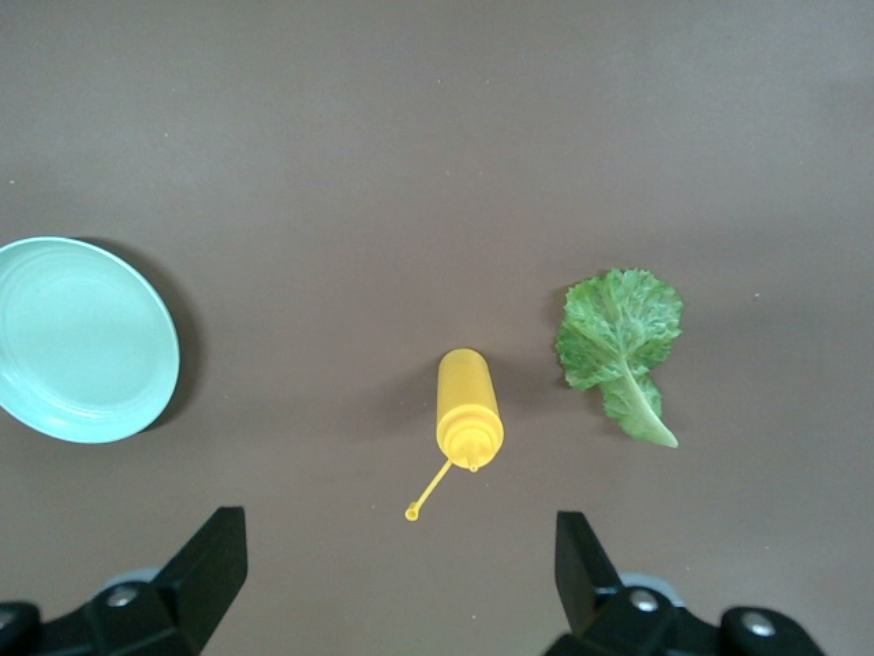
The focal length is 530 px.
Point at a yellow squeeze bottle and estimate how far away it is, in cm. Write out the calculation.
Location: (469, 420)
Edge pixels: (436, 434), (499, 448)
Span in pixels = √((499 − 436)² + (448 − 434)²) = 65 px
Physical span ≈ 4.5 cm
Distance = focal length × physical span / span in pixels = 530 × 4.5 / 65 = 36.7 cm
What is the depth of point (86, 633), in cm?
9.6
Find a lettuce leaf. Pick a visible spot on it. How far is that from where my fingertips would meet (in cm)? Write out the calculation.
Where the fingertips would meet: pixel (405, 522), depth ≈ 16.4 cm
Lettuce leaf: pixel (620, 327), depth ≈ 47.6 cm
Ahead = object depth − fingertip depth = 47.6 − 16.4 = 31.2 cm
Right of the fingertips ≈ 17.4 cm
Down from the fingertips ≈ -6.2 cm
Total distance = √(ahead² + right² + down²) = √(31.2² + 17.4² + (-6.2)²) = 36.3 cm
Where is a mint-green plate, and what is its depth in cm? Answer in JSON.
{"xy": [89, 345], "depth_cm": 50.0}
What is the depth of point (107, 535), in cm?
56.9
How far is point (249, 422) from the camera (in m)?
0.53
